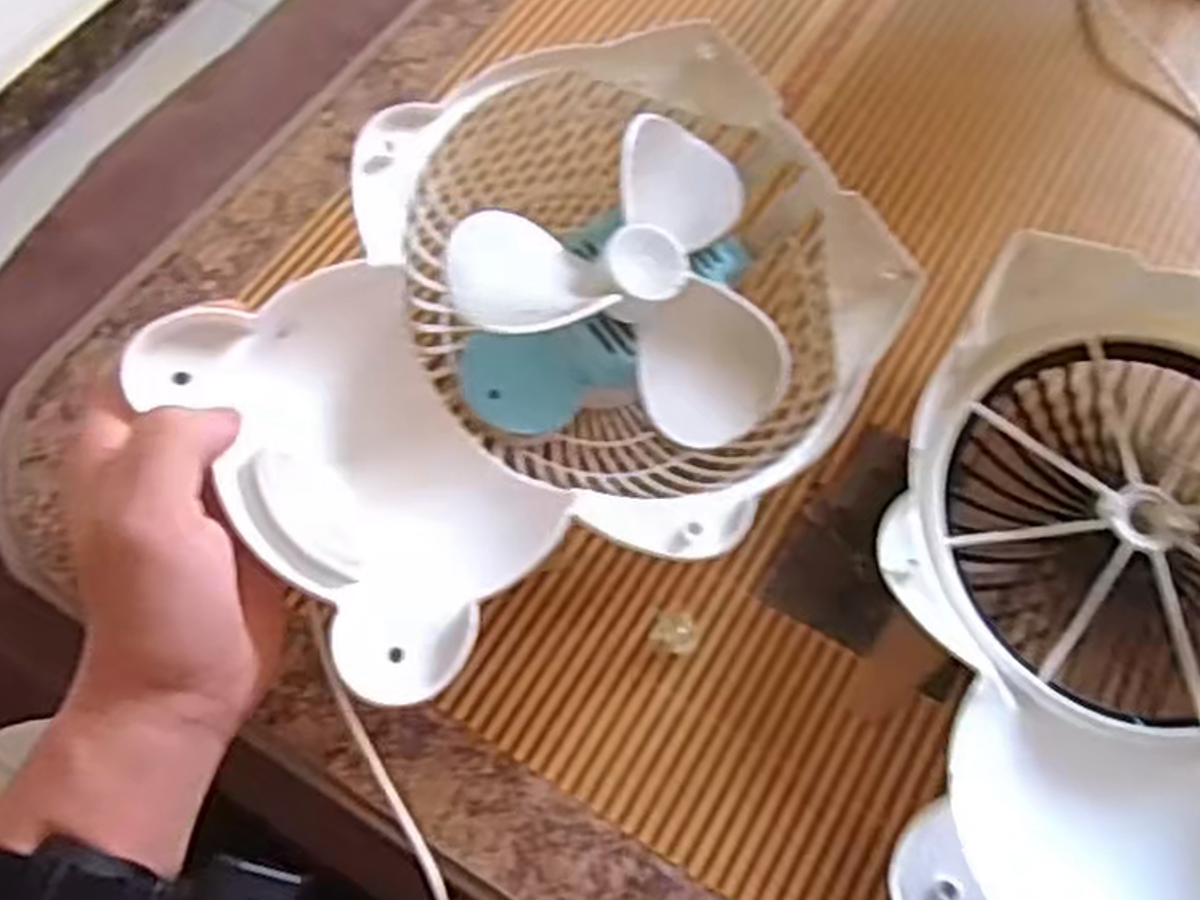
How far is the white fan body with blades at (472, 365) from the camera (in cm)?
51.0
